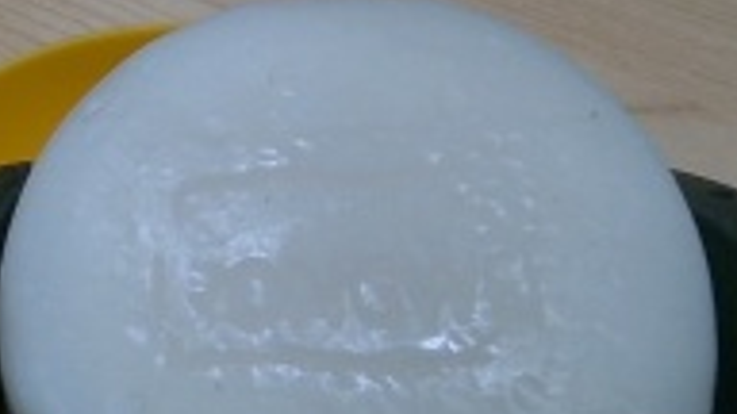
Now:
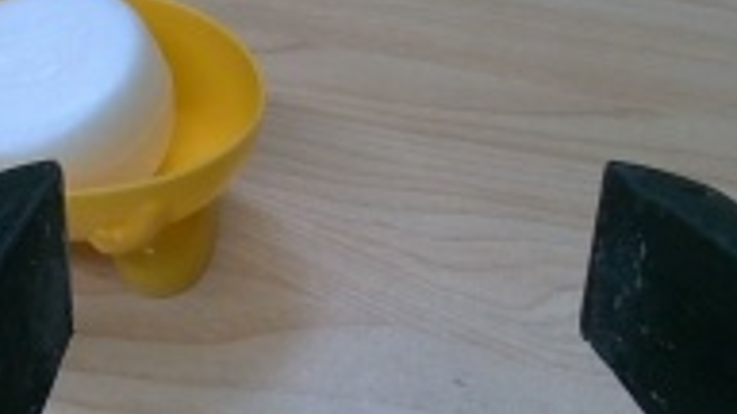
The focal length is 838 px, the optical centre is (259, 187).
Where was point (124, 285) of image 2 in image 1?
out of view
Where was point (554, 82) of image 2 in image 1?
out of view
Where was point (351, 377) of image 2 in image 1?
out of view
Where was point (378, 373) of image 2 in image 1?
out of view
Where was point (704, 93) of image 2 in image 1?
out of view
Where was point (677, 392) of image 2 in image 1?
on the gripper
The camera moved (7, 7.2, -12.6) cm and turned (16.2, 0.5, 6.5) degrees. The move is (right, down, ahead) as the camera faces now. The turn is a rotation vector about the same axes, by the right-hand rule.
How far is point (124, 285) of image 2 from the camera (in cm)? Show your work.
Same point in image 1: out of view, so can't triangulate
Depth ≈ 24.2 cm
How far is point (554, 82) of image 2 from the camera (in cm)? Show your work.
Same point in image 1: out of view, so can't triangulate
Depth ≈ 26.8 cm
